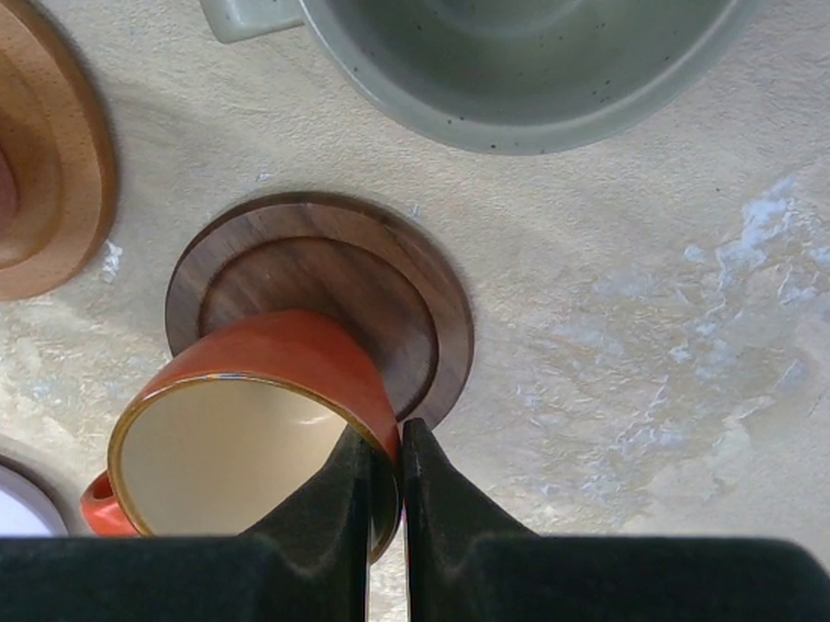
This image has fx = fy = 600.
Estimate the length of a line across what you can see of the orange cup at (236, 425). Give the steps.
Actual span: about 5.8 cm
Endpoints: (121, 415), (398, 439)
Span in pixels = sqrt((398 - 121)^2 + (439 - 415)^2) = 278 px
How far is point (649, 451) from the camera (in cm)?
19.6
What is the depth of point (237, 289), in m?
0.166
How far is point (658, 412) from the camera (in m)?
0.187
